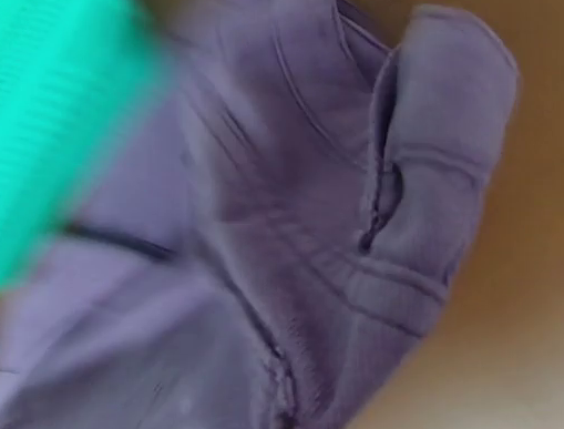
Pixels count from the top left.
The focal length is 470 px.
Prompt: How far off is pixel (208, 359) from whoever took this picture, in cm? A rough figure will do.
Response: Somewhere near 28cm.

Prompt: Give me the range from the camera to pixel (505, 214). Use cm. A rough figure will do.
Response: 22cm.

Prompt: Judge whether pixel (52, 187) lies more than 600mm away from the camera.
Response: No

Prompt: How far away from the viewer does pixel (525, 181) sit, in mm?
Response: 213mm, roughly.

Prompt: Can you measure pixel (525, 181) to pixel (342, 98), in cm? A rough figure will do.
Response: About 11cm apart.

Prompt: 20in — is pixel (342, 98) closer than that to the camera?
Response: Yes

